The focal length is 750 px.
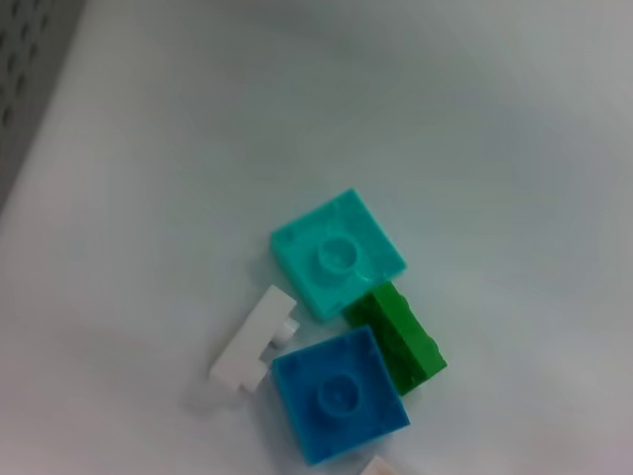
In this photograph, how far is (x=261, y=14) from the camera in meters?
0.271

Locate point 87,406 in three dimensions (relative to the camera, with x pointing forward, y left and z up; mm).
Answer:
(218, 66, -48)

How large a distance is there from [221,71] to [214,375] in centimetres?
10.8

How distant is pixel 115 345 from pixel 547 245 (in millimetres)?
145

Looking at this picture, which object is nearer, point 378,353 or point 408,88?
point 378,353

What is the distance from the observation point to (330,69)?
0.878 ft

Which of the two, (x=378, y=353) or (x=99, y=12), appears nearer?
(x=378, y=353)

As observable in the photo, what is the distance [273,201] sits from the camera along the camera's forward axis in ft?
0.815

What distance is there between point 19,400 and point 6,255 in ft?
0.143

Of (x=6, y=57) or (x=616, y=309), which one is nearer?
(x=6, y=57)

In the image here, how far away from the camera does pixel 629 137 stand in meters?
0.277

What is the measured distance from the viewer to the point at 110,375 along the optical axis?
0.222m

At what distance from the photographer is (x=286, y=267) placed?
0.775ft

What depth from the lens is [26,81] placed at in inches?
8.27

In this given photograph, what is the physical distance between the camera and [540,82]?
279 millimetres

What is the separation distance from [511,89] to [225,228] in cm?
11.8

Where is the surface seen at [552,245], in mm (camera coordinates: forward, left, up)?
(258, -80, -3)

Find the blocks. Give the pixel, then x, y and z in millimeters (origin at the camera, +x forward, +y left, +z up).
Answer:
(338,252), at (237, -7, -5)
